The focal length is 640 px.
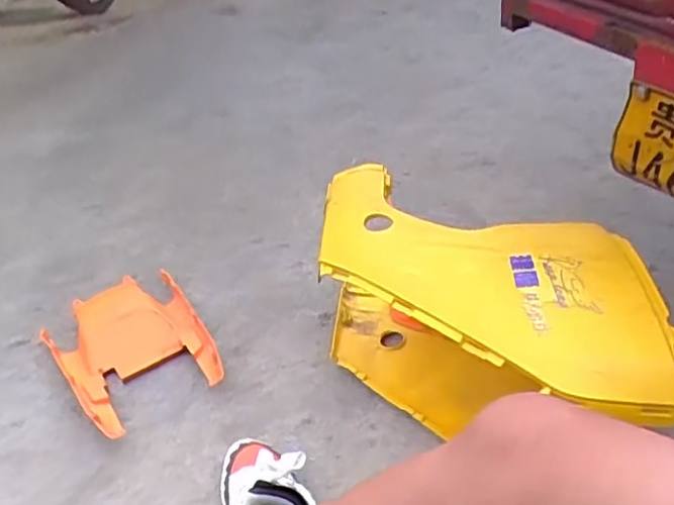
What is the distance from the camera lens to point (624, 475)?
41.1 cm

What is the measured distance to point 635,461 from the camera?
41.7 centimetres

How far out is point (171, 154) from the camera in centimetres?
150.6

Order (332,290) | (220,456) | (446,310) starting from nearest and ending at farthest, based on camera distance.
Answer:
(446,310), (220,456), (332,290)

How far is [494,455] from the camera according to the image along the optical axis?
43.5 cm

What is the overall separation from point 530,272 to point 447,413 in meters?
0.26

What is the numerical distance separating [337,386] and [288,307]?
0.717 feet

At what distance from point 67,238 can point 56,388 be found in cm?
48.9

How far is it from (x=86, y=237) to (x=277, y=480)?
0.93 meters

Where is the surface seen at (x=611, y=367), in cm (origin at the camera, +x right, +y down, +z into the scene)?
(30.2, 12.6, 70.3)

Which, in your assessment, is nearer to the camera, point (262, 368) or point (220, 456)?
point (220, 456)

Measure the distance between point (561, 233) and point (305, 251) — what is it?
613 mm

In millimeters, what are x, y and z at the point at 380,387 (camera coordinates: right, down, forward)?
(69, 214, 1014)

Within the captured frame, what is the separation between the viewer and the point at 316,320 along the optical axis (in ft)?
3.88

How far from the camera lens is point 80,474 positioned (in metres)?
0.97

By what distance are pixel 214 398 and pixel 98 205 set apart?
769mm

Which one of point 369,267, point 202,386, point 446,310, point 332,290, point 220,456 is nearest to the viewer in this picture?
point 446,310

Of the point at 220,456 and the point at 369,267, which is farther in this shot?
the point at 220,456

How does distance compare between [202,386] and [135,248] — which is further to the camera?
[135,248]

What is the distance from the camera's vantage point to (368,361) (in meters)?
1.05

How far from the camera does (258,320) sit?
3.938 ft

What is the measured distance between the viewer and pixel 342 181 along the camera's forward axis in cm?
102.8

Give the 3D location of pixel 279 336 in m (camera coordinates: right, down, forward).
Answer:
(-0.105, 0.153, 1.163)
